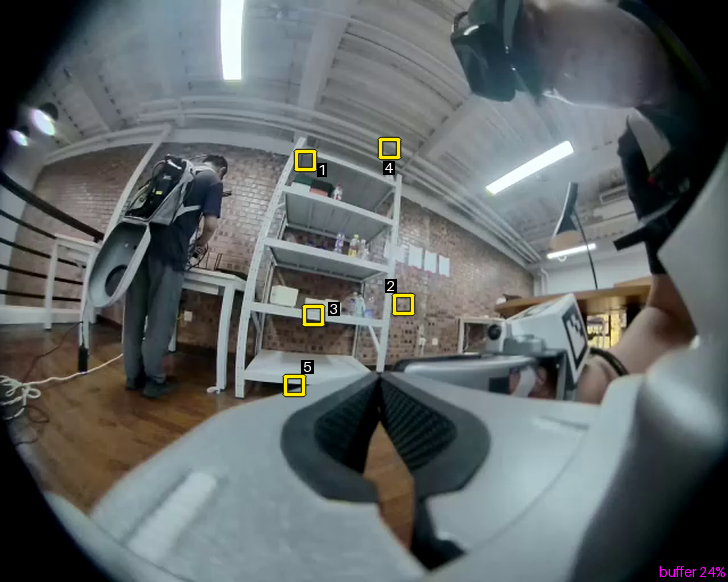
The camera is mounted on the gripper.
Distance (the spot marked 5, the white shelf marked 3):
0.61 metres
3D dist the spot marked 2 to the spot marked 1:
1.78 metres
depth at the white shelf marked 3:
1.04 metres
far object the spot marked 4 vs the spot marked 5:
the spot marked 4
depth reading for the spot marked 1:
1.23 metres
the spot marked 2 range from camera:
2.00 metres
